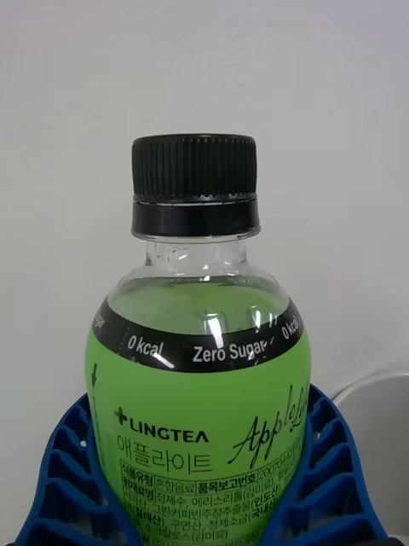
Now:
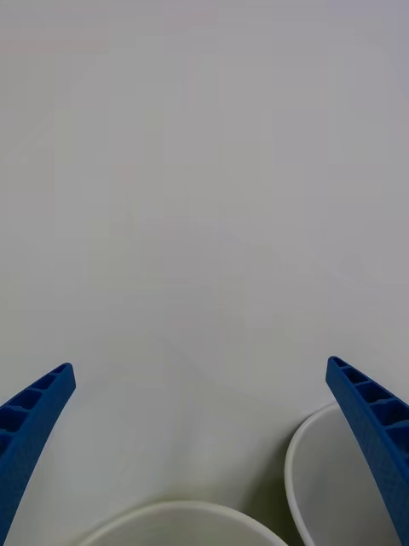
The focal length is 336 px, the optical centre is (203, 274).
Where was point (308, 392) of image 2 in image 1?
[340, 365]
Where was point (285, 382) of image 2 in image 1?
[314, 356]
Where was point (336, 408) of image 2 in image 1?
[370, 381]
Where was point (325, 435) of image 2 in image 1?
[359, 410]
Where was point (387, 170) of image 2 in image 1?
out of view
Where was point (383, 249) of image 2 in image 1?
out of view
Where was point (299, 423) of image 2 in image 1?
[331, 399]
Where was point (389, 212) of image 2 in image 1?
out of view
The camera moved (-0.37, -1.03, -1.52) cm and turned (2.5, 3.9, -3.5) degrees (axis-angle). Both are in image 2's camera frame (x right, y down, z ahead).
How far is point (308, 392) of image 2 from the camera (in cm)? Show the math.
Same point in image 1: (340, 365)
Lens distortion: small
With the camera's turn undone = (340, 365) rotated by (-2.5, -3.9, 3.5) degrees = (310, 386)
Disparity in y = 386 - 392 = -6 px, too small to triangulate
Depth ≈ 32.1 cm
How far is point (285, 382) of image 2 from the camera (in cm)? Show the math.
Same point in image 1: (314, 356)
Lens distortion: small
With the camera's turn undone = (314, 356) rotated by (-2.5, -3.9, 3.5) degrees = (285, 376)
Disparity in y = 376 - 382 = -6 px, too small to triangulate
Depth ≈ 30.1 cm
